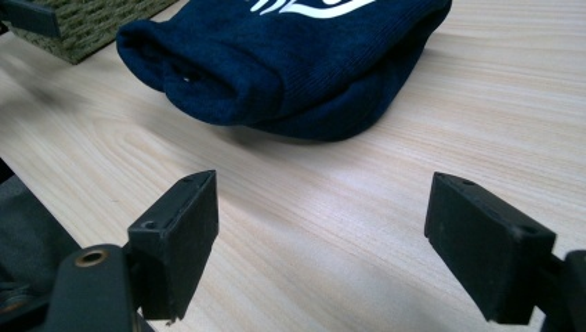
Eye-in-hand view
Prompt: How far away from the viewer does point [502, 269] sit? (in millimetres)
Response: 64 millimetres

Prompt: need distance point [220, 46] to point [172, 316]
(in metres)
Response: 0.156 metres

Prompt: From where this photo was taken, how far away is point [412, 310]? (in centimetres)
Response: 11.4 centimetres

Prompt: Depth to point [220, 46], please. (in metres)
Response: 0.179 metres

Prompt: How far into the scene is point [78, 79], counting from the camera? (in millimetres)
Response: 324 millimetres

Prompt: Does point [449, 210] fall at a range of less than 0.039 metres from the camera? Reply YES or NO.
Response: NO

